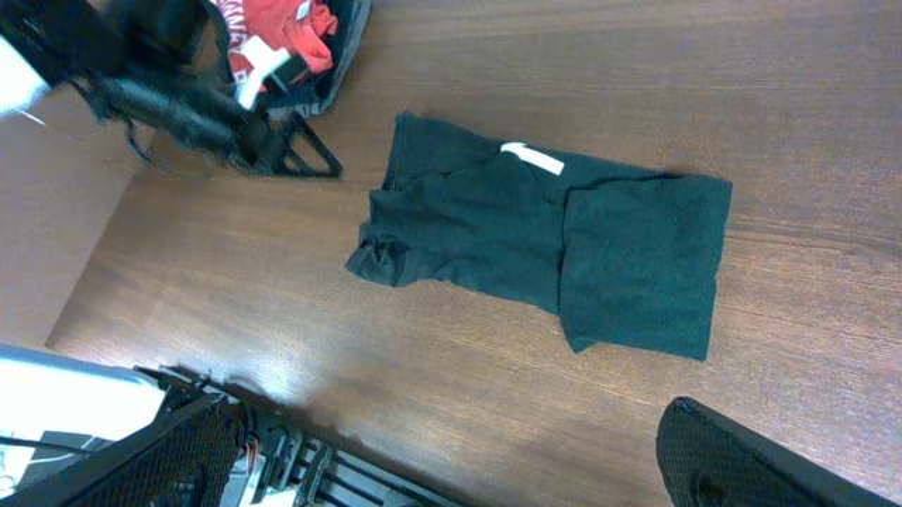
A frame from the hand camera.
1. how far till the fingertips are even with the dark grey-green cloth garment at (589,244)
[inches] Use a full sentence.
In the gripper's forward direction, the gap from the tips to the dark grey-green cloth garment at (589,244) measures 14.1 inches.
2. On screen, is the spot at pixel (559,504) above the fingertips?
No.
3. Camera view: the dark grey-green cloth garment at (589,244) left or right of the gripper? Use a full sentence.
Measured against the claw, the dark grey-green cloth garment at (589,244) lies right.
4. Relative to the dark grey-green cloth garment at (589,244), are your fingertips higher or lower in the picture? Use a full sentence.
In the picture, the fingertips appear lower than the dark grey-green cloth garment at (589,244).
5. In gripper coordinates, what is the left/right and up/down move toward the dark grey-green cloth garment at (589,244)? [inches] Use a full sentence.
To center the dark grey-green cloth garment at (589,244) on the tool axis, the gripper moves 5.6 inches right and 4.6 inches down.
